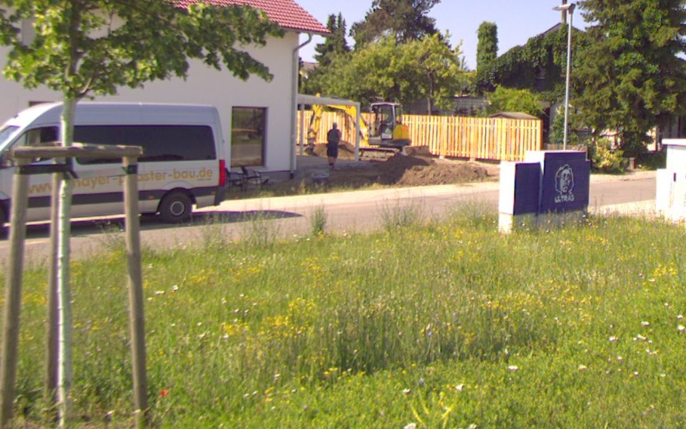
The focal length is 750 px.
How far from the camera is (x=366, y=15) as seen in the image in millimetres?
63238

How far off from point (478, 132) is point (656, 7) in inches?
382

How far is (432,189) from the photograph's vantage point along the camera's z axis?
24.0 meters

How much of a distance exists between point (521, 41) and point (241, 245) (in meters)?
31.4

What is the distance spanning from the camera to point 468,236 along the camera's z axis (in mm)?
12309

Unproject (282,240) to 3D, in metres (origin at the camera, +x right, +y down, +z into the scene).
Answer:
(-1.00, 0.41, 13.22)

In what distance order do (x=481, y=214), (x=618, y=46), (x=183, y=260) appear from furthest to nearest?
(x=618, y=46) > (x=481, y=214) > (x=183, y=260)

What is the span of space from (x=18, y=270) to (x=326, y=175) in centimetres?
1547

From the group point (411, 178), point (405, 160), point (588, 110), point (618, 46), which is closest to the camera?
point (411, 178)

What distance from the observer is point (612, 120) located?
3281 cm

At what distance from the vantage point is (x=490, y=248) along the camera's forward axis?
34.5 ft

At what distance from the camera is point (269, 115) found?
88.9ft

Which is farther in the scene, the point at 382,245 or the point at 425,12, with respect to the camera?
the point at 425,12

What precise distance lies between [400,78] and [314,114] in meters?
5.28

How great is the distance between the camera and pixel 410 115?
3689cm

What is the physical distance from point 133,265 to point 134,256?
0.57m

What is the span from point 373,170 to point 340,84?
35.9 ft

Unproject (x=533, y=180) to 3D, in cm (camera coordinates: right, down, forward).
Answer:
(380, -63, 1462)

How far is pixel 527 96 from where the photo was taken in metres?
36.8

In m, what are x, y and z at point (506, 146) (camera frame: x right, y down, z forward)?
(7.35, -2.87, 32.99)

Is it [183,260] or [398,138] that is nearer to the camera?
[183,260]

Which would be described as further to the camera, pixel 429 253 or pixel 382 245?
pixel 382 245

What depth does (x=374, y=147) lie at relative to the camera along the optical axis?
3464cm
